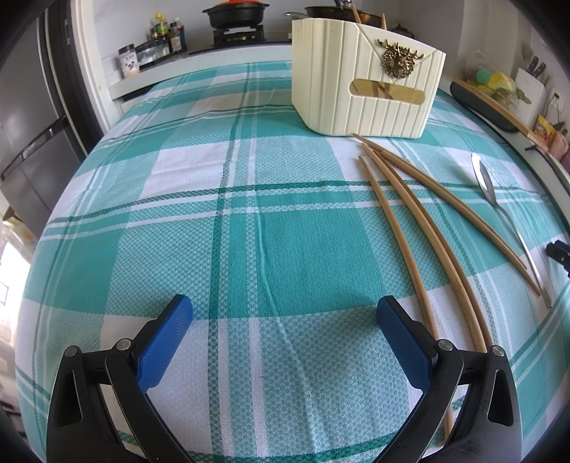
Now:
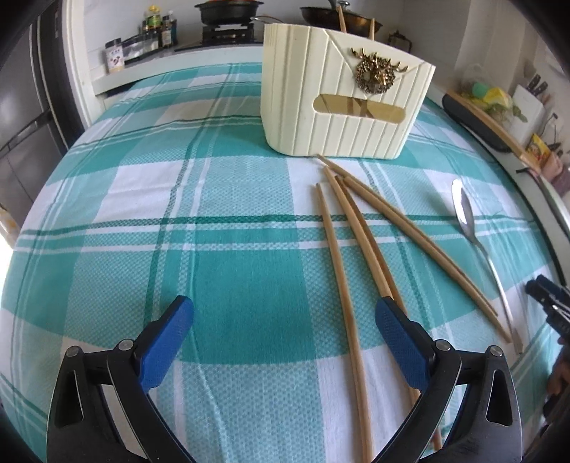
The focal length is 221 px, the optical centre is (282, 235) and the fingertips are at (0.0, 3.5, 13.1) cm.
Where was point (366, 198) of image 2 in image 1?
[402, 168]
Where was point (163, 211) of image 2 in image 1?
[218, 182]
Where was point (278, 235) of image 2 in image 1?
[335, 197]
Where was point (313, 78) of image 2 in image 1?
[348, 65]
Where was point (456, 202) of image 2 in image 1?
[477, 172]
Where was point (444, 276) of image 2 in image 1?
[477, 232]
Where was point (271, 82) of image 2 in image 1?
[309, 70]
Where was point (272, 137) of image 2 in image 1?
[312, 119]
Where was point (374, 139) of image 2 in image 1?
[400, 120]
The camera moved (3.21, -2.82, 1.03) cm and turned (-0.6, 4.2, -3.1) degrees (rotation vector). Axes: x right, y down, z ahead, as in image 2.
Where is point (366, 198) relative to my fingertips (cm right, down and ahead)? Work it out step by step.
Same point in image 1: (402, 168)
Lens distortion: too large to triangulate
Depth by eye ≈ 17.6 cm
Right of the camera ≈ 7.1 cm
Down from the camera ≈ -3.1 cm
Offset = (right, down, depth) − fingertips = (7.1, -3.1, 17.6) − (0.0, 3.5, 13.1) = (7.1, -6.6, 4.5) cm
Between the fingers? no
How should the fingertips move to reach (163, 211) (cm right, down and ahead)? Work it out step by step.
Same point in image 1: (218, 182)
Lens distortion: too large to triangulate
Depth by eye ≈ 15.4 cm
Right of the camera ≈ -9.4 cm
Down from the camera ≈ -1.9 cm
Offset = (right, down, depth) − fingertips = (-9.4, -1.9, 15.4) − (0.0, 3.5, 13.1) = (-9.4, -5.4, 2.3) cm
Between the fingers? no
